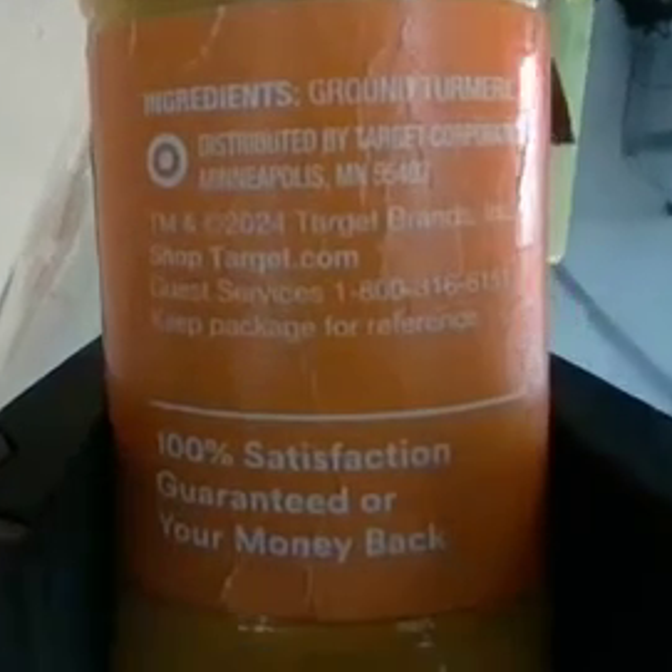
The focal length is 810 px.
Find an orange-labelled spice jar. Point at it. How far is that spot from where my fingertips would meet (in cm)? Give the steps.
Where the fingertips would meet: at (313, 359), depth: about 10.9 cm
Orange-labelled spice jar: at (313, 202), depth: about 6.2 cm
Forward = object depth - fingertip depth = 6.2 - 10.9 = -4.7 cm
Right of the fingertips: about -0.4 cm
Down from the fingertips: about -2.0 cm
Distance = sqrt(forward^2 + right^2 + down^2) = sqrt((-4.7)^2 + (-0.4)^2 + (-2.0)^2) = 5.1 cm
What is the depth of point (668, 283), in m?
3.302
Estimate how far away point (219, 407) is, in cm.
6.6
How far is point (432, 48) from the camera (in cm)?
6.2
